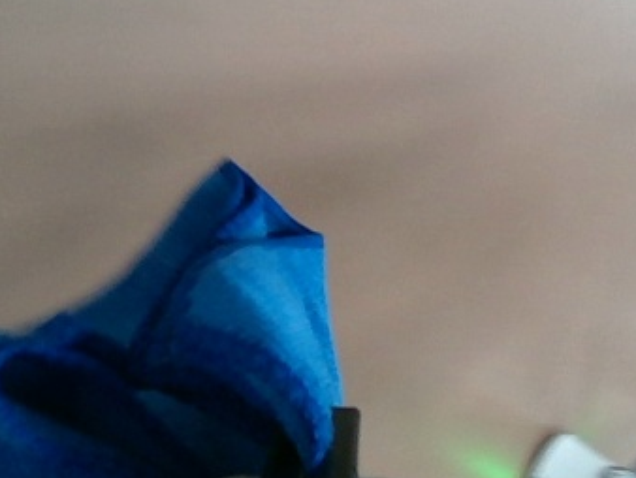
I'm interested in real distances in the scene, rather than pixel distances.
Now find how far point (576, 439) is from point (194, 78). ~881 millimeters
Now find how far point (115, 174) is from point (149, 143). ~29 millimeters
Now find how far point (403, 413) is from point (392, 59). ~370 millimeters
